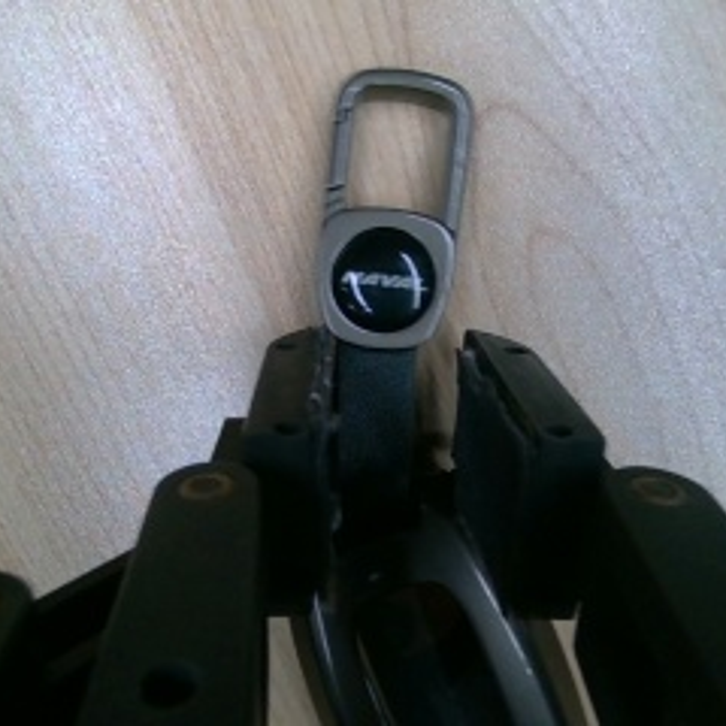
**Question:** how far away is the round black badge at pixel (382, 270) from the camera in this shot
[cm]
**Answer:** approximately 9 centimeters

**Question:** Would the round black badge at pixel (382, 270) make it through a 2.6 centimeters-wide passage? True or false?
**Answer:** true

